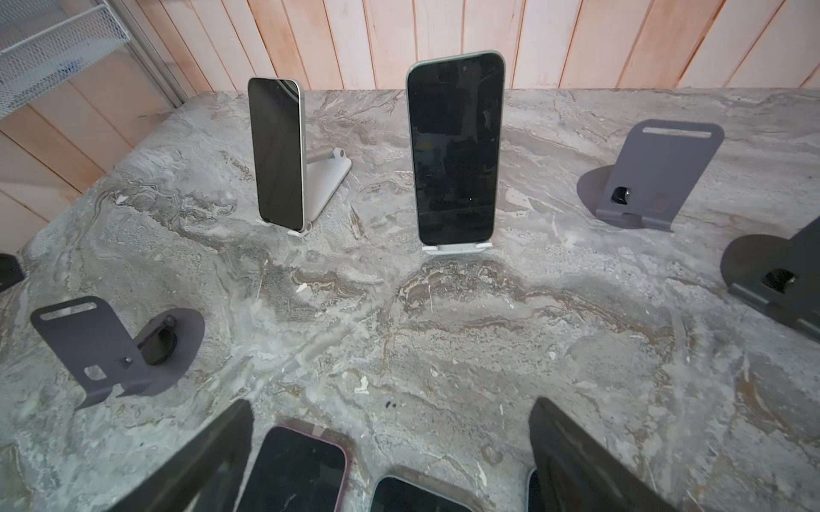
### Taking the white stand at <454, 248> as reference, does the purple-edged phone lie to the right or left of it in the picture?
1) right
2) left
2

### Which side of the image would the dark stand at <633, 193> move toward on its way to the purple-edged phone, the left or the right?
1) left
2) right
1

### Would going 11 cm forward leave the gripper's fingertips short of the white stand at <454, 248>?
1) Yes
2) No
1

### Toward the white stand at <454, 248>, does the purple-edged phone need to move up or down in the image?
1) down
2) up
2

